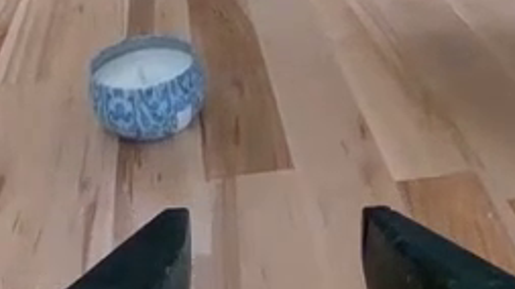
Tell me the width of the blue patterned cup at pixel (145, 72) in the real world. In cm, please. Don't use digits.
six centimetres

